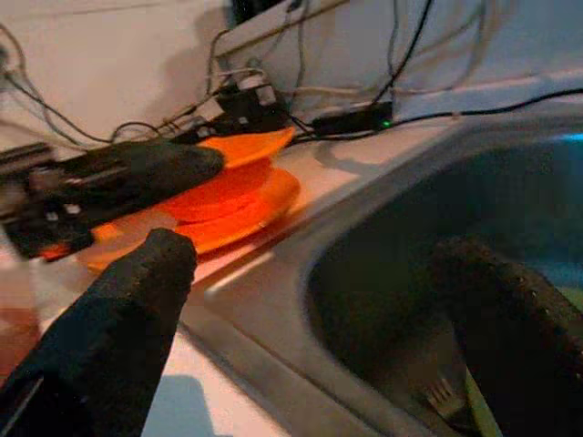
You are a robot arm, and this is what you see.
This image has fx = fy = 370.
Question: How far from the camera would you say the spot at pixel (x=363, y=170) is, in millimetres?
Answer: 416

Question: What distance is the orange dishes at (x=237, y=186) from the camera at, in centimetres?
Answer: 34.1

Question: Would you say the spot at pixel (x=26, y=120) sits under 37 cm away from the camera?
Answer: nope

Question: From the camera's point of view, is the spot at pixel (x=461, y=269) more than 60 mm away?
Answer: yep

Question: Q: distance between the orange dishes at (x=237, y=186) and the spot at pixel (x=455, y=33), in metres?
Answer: 0.363

